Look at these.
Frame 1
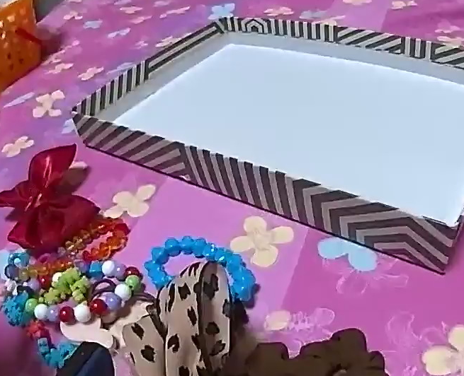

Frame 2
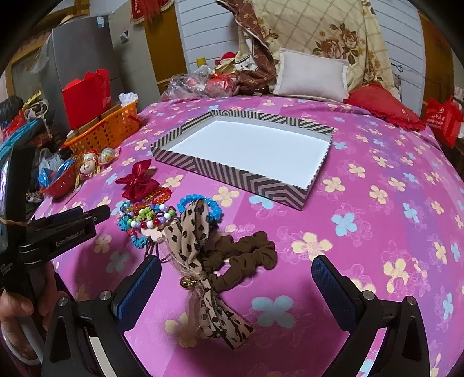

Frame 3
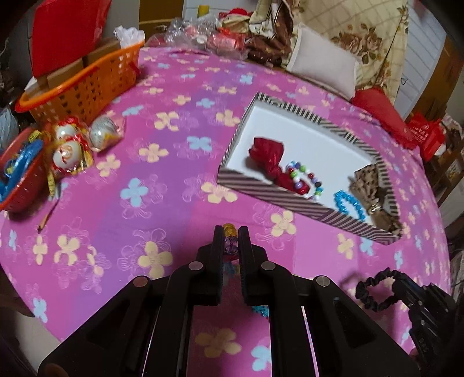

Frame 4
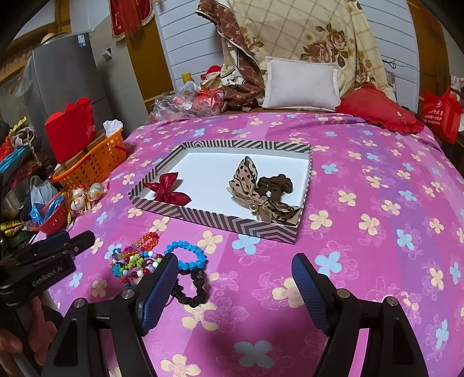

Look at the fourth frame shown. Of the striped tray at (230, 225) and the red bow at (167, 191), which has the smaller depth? Should be the striped tray.
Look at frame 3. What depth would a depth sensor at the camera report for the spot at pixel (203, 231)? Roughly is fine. The camera is 196 millimeters from the spot at pixel (203, 231).
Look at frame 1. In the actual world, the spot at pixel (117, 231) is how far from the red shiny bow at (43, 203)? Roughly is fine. 71 millimeters or so.
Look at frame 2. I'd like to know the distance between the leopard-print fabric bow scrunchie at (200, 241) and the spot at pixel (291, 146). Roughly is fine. 272 millimeters
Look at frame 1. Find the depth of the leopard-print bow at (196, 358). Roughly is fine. I'd say 164 millimeters.
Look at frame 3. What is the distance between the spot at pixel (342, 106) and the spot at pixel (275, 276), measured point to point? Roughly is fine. Roughly 645 millimeters.
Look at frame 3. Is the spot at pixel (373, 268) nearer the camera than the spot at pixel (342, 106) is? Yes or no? Yes.
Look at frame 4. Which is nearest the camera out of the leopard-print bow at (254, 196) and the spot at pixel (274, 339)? Looks like the spot at pixel (274, 339).
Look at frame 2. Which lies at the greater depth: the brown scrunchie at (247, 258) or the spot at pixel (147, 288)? The brown scrunchie at (247, 258), by depth.
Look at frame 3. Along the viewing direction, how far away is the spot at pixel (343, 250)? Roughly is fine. It's roughly 207 millimeters from the lens.
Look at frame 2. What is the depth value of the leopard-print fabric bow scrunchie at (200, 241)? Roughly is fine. 161 millimeters from the camera.
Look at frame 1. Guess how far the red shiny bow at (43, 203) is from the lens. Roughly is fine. The depth is 307 millimeters.
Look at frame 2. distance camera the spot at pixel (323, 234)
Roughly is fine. The camera is 190 millimeters from the spot at pixel (323, 234).
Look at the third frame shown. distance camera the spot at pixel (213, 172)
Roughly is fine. Roughly 243 millimeters from the viewpoint.
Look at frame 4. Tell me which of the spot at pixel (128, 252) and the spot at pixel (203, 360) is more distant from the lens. The spot at pixel (128, 252) is more distant.
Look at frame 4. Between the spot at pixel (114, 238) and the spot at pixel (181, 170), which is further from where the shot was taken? Looks like the spot at pixel (181, 170).
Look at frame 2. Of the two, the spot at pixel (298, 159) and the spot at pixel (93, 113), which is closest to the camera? The closer one is the spot at pixel (298, 159).
